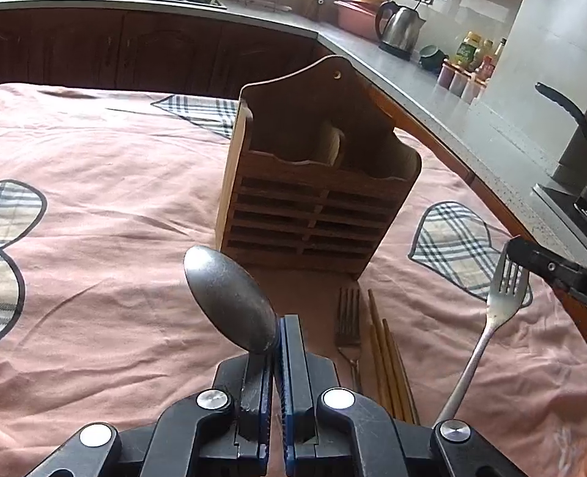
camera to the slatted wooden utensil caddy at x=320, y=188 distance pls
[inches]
Approximately 11.4 in.
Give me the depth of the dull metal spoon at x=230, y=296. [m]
Approximately 0.098 m.
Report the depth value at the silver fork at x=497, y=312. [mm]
Approximately 227 mm.
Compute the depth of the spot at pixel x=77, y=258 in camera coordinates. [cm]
Approximately 27.3 cm.
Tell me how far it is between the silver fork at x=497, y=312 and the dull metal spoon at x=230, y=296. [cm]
Approximately 20.5 cm.
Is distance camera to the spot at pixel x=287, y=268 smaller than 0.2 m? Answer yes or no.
No.
